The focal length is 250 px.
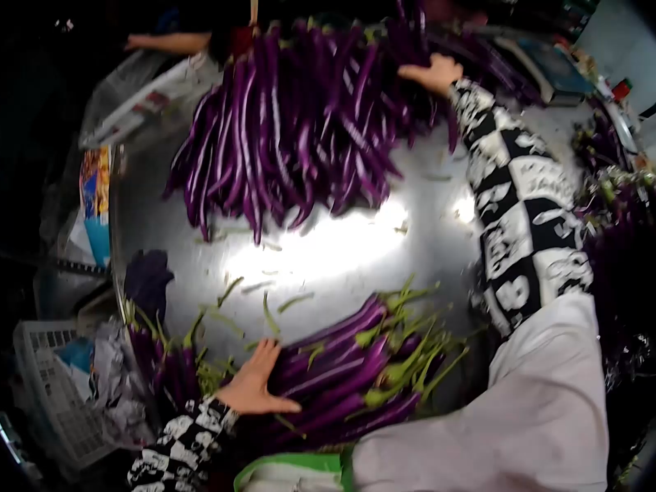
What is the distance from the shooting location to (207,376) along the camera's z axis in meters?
0.476

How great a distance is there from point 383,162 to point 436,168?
0.503 ft

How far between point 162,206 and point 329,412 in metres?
0.620

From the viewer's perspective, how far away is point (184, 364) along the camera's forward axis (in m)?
0.467

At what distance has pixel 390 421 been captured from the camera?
30.9 cm

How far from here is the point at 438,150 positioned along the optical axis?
1.671 ft

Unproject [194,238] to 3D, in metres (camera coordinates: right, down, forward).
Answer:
(-0.310, -0.016, 0.528)

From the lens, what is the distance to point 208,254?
52.1cm

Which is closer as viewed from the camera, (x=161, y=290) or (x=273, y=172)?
(x=273, y=172)

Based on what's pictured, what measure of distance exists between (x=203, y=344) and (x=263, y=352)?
0.179 meters

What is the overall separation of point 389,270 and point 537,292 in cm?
34.4

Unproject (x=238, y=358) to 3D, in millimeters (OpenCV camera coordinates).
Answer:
(-190, 239, 473)

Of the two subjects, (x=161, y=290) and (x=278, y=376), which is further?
(x=161, y=290)

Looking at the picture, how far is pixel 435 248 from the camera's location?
487 millimetres

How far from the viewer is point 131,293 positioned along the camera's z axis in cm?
48.2

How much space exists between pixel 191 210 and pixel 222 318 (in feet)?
0.803

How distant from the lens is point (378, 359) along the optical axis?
1.045 feet

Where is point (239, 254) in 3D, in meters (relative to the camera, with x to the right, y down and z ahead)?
(-0.188, 0.018, 0.512)

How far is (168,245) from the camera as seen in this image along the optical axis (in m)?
0.533

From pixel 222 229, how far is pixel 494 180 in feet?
1.682
